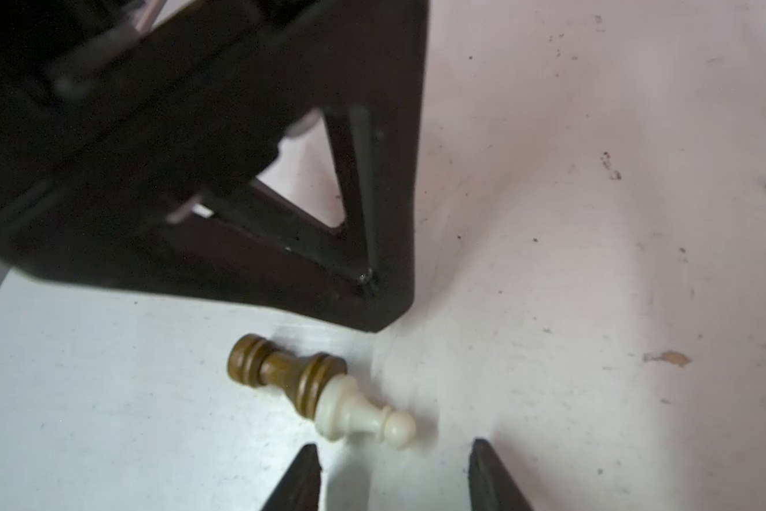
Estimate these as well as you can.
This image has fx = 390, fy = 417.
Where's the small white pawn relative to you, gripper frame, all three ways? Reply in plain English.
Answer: That's 0.013 m left, 0.007 m up and 0.007 m forward.
